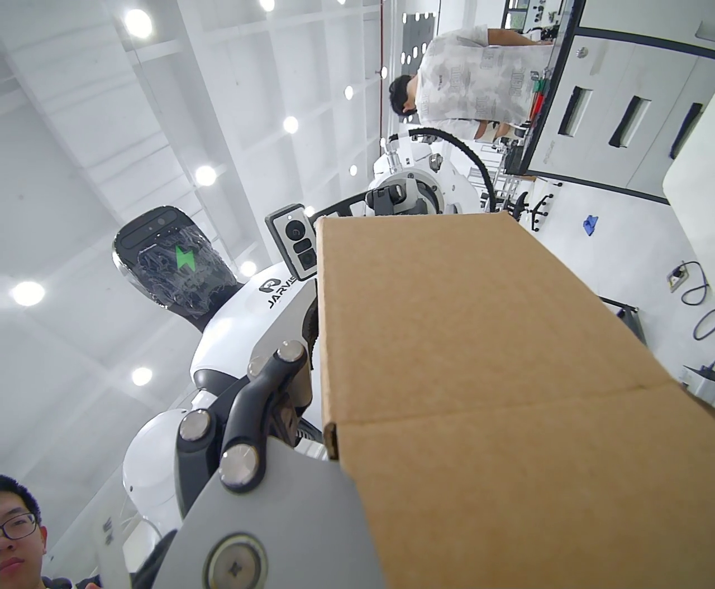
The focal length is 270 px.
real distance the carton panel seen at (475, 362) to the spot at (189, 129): 5.1 m.
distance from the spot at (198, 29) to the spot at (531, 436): 5.3 m.
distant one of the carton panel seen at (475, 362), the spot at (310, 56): The spot at (310, 56).
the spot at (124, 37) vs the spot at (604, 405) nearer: The spot at (604, 405).
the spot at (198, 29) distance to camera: 3.4 m.
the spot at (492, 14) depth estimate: 4.9 m.
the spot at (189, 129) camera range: 3.9 m.
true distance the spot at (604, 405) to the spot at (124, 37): 5.2 m.
